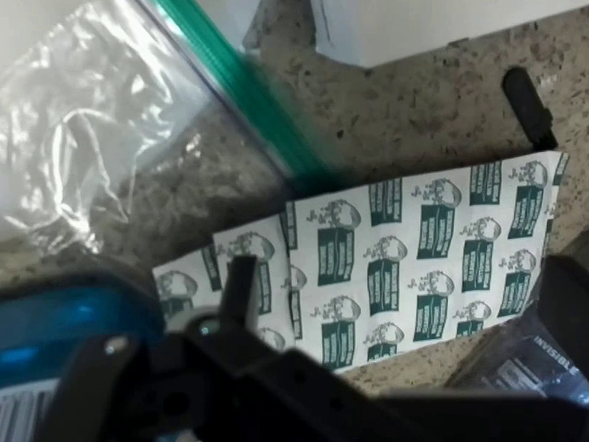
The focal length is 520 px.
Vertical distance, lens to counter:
19.4 cm
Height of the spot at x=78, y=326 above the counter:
3.1 cm
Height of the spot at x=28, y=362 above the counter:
4.4 cm
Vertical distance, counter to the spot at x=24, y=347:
3.9 cm
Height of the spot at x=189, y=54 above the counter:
0.0 cm
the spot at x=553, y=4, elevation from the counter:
4.4 cm
